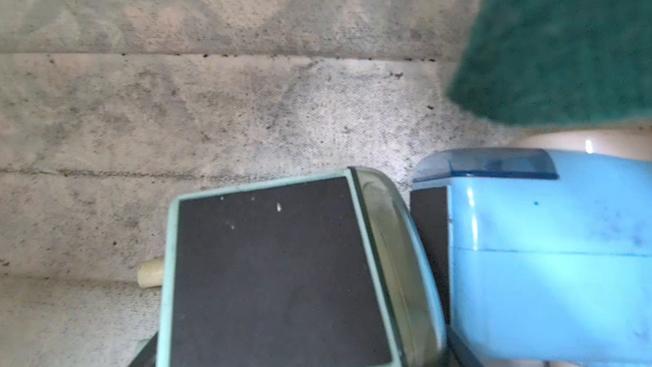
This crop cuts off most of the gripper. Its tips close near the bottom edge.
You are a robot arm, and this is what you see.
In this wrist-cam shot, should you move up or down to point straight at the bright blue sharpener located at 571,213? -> up
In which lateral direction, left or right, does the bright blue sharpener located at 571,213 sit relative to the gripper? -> right
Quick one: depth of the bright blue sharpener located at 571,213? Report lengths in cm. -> 10.4
